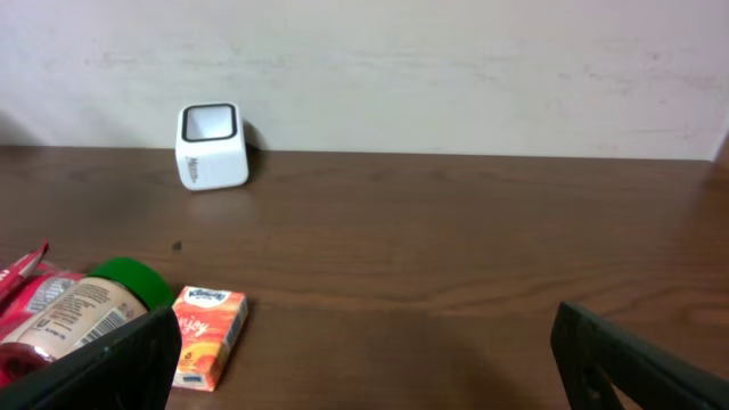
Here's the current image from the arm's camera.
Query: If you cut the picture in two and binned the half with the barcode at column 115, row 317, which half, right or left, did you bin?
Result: left
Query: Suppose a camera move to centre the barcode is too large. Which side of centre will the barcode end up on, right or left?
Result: right
